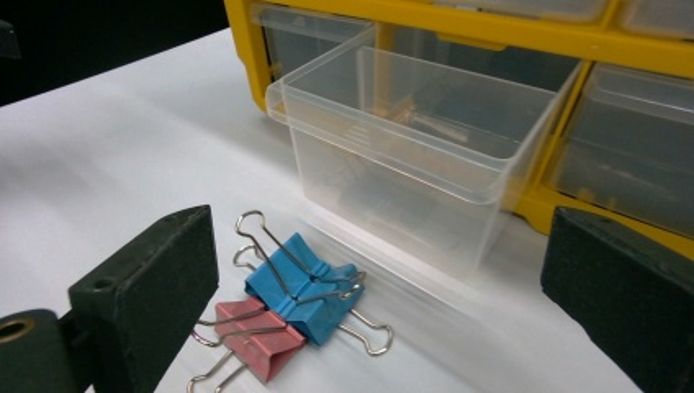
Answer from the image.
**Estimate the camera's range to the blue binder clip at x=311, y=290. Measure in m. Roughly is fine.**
approx. 0.20 m

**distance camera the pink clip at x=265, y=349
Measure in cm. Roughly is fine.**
approx. 16 cm

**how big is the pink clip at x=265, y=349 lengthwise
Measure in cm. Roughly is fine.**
approx. 4 cm

